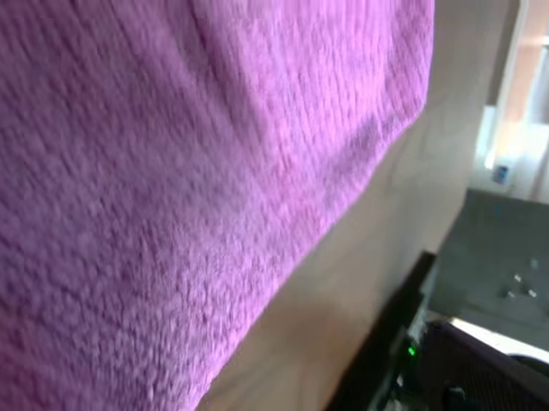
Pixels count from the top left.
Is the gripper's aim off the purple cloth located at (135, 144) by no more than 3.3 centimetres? no
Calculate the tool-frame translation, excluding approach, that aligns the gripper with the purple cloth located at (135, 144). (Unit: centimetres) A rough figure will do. left 3 centimetres, up 4 centimetres
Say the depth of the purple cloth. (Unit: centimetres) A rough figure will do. 10 centimetres
